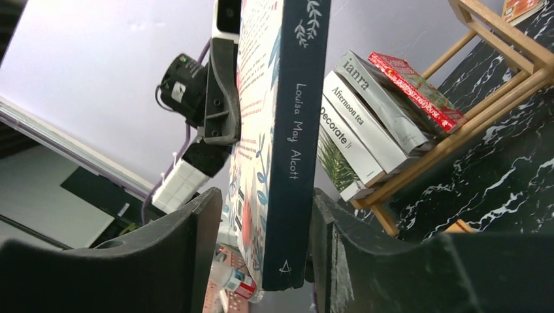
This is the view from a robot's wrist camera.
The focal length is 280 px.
Operator: If objects were handed over in order from the top of the image to the bottom, which of the red book @ [428, 98] or the white book @ [364, 164] would be handed over first?
a) the white book
b) the red book
Robot: b
Operator: Are both of these false from the camera's view: 'the red book @ [428, 98] is left of the gripper' and 'the gripper is right of the red book @ [428, 98]'?
a) yes
b) no
Robot: a
